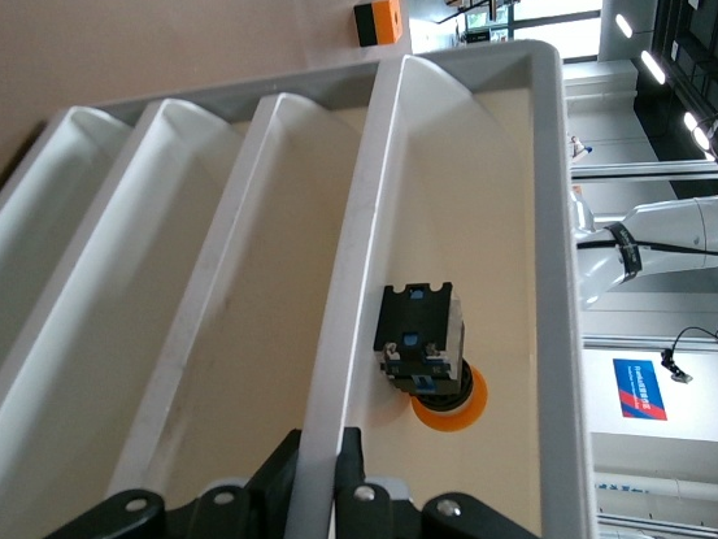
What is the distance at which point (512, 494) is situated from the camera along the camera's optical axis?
0.247m

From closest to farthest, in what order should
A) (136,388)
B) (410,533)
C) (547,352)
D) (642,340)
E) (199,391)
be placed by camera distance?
(410,533)
(547,352)
(199,391)
(136,388)
(642,340)

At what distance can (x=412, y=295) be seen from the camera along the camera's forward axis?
0.203 metres

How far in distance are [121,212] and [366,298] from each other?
13.9 cm

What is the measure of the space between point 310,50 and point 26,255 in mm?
519

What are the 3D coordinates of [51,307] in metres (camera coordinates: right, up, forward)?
(-0.129, -0.016, 0.207)

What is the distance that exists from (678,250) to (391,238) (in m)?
0.672

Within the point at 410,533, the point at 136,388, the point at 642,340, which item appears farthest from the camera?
the point at 642,340

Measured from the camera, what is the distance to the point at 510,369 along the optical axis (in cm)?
27.8

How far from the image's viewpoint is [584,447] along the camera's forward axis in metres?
0.131

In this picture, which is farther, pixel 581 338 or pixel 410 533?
pixel 581 338

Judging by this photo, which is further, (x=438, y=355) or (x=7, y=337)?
(x=7, y=337)

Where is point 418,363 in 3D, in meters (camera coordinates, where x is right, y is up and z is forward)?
(0.023, -0.036, 0.192)

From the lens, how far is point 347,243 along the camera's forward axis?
0.589 ft

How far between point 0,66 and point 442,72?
236 millimetres

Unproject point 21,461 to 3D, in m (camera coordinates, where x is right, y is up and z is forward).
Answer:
(-0.130, -0.074, 0.191)

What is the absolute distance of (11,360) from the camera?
0.641ft

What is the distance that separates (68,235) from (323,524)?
0.223 m

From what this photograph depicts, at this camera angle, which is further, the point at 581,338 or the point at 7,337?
the point at 7,337

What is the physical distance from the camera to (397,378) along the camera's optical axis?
0.204 metres

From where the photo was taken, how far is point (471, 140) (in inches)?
9.49

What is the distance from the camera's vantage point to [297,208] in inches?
9.78

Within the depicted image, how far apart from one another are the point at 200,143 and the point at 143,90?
13.4 cm
